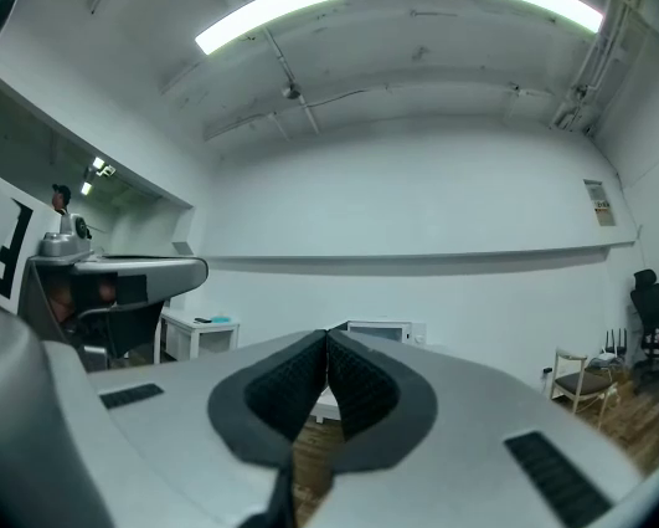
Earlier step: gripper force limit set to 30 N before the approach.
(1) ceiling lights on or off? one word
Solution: On
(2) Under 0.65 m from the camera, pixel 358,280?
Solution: no
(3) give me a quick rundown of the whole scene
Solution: Wide-angle view of a white-walled room with a wood floor and exposed pipes on the ceiling, with the gripper's dark fingers in the foreground. There's a small white table and a person behind some grey equipment on the left. A wooden chair and a black office chair are on the right.
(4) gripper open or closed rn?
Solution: Closed, tips together
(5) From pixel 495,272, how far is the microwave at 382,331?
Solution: about 1.10 m
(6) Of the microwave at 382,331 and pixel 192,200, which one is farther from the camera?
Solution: pixel 192,200
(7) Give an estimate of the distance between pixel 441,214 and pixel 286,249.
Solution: about 1.33 m
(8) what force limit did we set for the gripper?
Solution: 30 N
